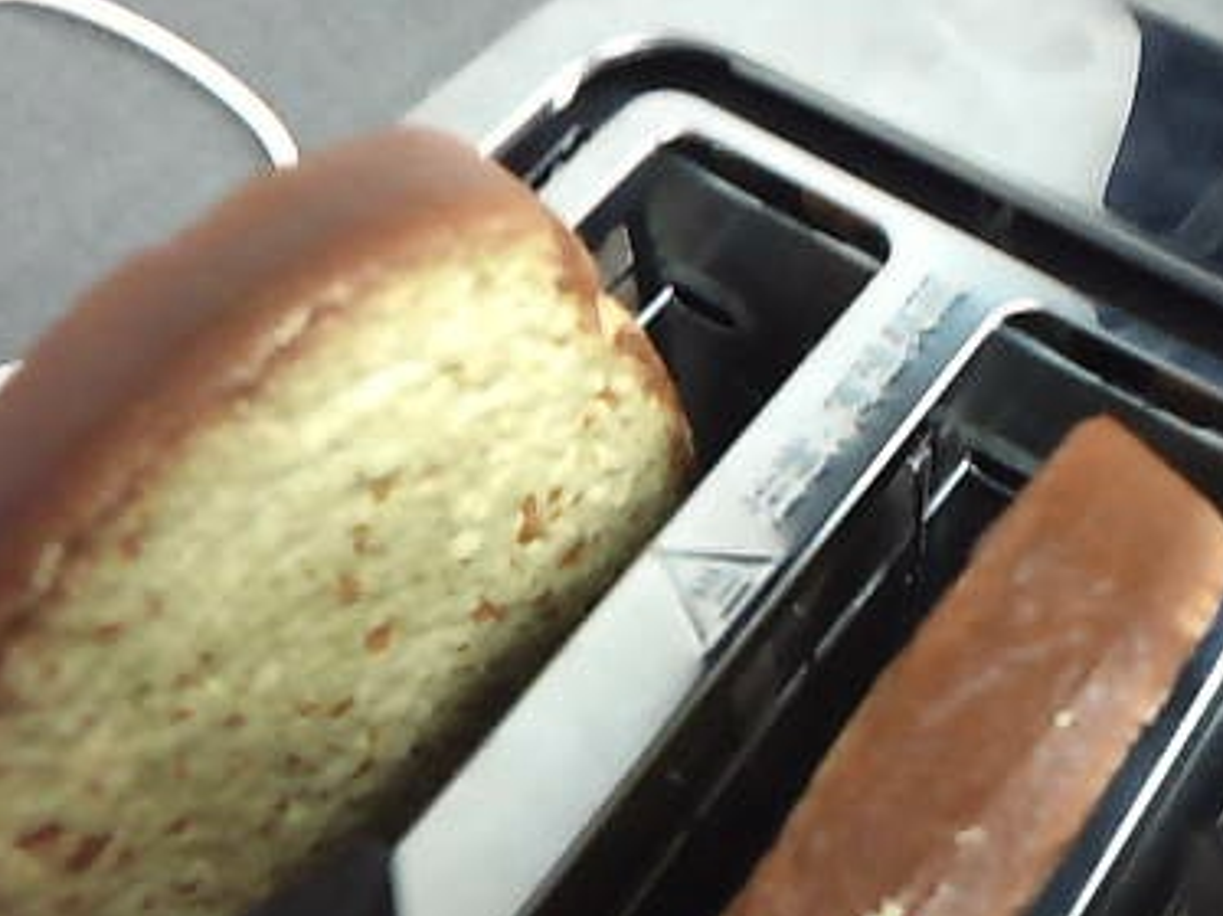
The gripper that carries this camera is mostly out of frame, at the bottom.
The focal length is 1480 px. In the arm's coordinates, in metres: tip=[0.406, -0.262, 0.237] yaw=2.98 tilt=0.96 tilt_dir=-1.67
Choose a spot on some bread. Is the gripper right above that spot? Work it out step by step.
Bread: pixel (201, 606)
Spot straight below the gripper: (808, 875)
Error right in the picture ≈ -0.056 m
Error up in the picture ≈ 0.025 m
Picture right, in the arm's axes = (cos(yaw), sin(yaw)) = (cos(2.98), sin(2.98)) = (-0.987, 0.161)
Picture up, in the arm's axes = (-sin(yaw), cos(yaw)) = (-0.161, -0.987)
Move = error right × picture right + error up × picture up = -0.056 × (-0.987, 0.161) + 0.025 × (-0.161, -0.987) = (0.051, -0.034) m
New position = tip + move = (0.406, -0.262) + (0.051, -0.034) = (0.457, -0.296) m
Length of the move = √(0.051² + (-0.034)²) = 0.061 m
Lined up (within 0.02 m)? 0.061 ≥ 0.02, so no
